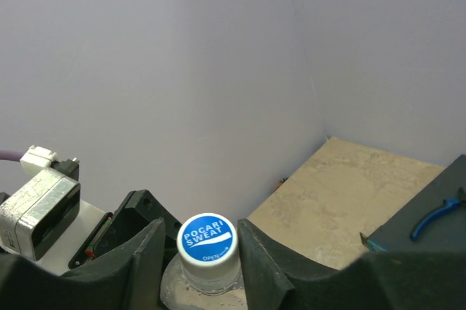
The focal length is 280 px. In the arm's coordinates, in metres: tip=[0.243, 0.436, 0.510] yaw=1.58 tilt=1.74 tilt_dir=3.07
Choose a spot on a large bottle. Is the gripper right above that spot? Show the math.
Large bottle: pixel (202, 281)
Where the gripper would land: below the picture
Offset right in the picture ~ -0.005 m
Offset up in the picture ~ -0.022 m (as if seen from straight overhead; perspective puts the point's pixel above the landing spot)
Picture right, in the arm's axes = (cos(yaw), sin(yaw)) = (cos(1.58), sin(1.58)) = (-0.009, 1.000)
Picture up, in the arm's axes = (-sin(yaw), cos(yaw)) = (-1.000, -0.009)
Move = offset right * picture right + offset up * picture up = -0.005 * (-0.009, 1.000) + (-0.022) * (-1.000, -0.009) = (0.022, -0.005) m
Goal = tip + move = (0.243, 0.436) + (0.022, -0.005) = (0.265, 0.431) m
Distance to move = sqrt(0.022**2 + (-0.005)**2) = 0.023 m
Lined up (within 0.02 m)? 0.023 >= 0.02, so no
